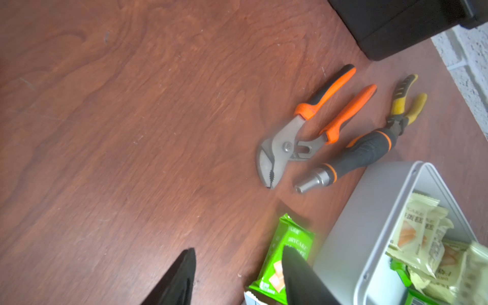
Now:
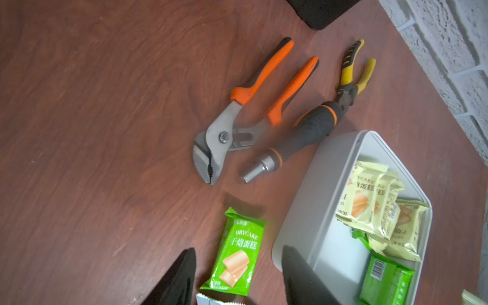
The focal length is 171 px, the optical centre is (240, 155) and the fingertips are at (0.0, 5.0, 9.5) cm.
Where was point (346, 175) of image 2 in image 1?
[402, 203]
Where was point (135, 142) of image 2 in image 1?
[212, 139]
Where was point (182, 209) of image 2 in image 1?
[241, 207]
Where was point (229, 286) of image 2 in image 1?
[276, 291]
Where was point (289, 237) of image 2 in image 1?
[331, 254]
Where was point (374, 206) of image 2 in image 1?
[422, 239]
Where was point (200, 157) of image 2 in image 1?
[265, 162]
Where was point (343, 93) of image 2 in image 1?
[393, 122]
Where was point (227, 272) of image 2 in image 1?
[275, 276]
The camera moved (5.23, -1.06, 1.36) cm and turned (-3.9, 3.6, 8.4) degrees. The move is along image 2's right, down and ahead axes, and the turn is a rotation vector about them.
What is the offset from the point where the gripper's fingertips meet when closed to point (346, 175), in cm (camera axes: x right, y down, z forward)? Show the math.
Match in image 1: (402, 203)
Lens distortion: small
With the camera's turn undone = (402, 203) rotated by (3.9, -3.6, -8.4) degrees = (385, 167)
Parallax in x = 385 − 346 = 39 px
Pixels from centre = 385 − 240 = 145 px
Depth = (focal length × move right − pixels from centre × move ahead) / parallax = (171 × 5.23 − 145 × 1.36) / 39 = (894.33 − 197.2) / 39 = 697.13 / 39 = 17.9 cm
Right of the camera = (x − centre x) × depth / focal length = (346 − 240) × 17.9 / 171 = 11.1 cm
Down from the camera = (y − centre y) × depth / focal length = (175 − 155) × 17.9 / 171 = 2.1 cm
Offset = (right, down, depth) − fingertips = (11.1, 2.1, 17.9) − (0.0, 5.0, 9.5) = (11.1, -2.9, 8.4) cm
Would closing now pinch that exact spot? no
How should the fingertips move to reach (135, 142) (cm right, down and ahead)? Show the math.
Match in image 1: (212, 139)
Lens distortion: small
With the camera's turn undone = (212, 139) rotated by (3.9, -3.6, -8.4) degrees = (198, 132)
Parallax in x = 198 − 135 = 63 px
Pixels from centre = 198 − 240 = -42 px
Depth = (focal length × move right − pixels from centre × move ahead) / parallax = (171 × 5.23 − (-42) × 1.36) / 63 = (894.33 − (-57.12)) / 63 = 951.45 / 63 = 15.1 cm
Right of the camera = (x − centre x) × depth / focal length = (135 − 240) × 15.1 / 171 = -9.3 cm
Down from the camera = (y − centre y) × depth / focal length = (142 − 155) × 15.1 / 171 = -1.1 cm
Offset = (right, down, depth) − fingertips = (-9.3, -1.1, 15.1) − (0.0, 5.0, 9.5) = (-9.3, -6.1, 5.6) cm
Would closing now pinch that exact spot? no
